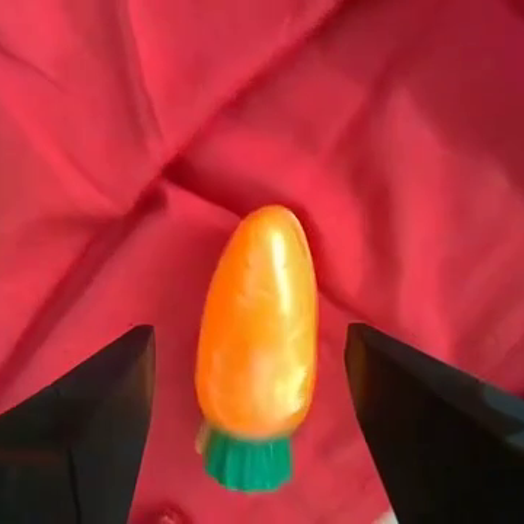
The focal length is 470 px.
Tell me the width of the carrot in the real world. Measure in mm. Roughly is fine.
~36 millimeters.
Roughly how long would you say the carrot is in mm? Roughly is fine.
~91 millimeters.
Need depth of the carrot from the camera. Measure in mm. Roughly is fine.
~138 millimeters.
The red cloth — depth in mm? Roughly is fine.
~150 millimeters.
